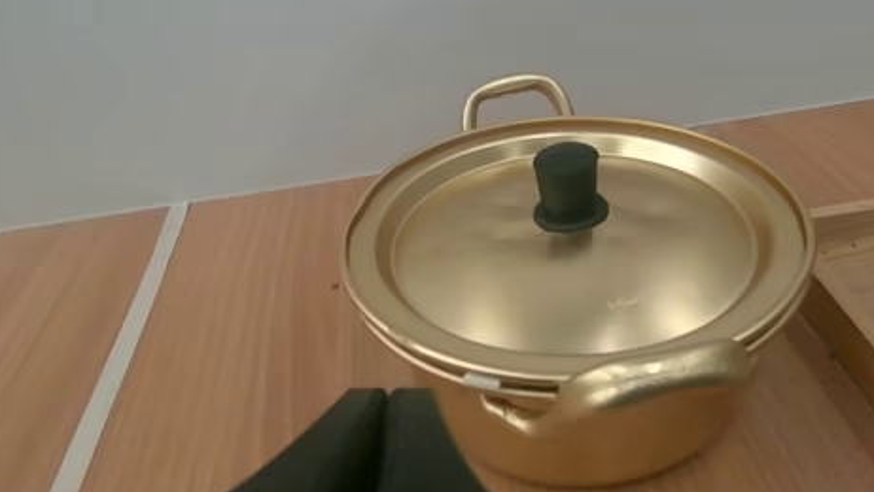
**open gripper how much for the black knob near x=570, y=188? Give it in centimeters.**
Just about 2.1 centimeters.

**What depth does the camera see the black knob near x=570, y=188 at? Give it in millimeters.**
The camera is 257 millimeters from the black knob near x=570, y=188.

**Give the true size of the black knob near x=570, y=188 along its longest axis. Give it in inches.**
I make the black knob near x=570, y=188 about 1.3 inches.

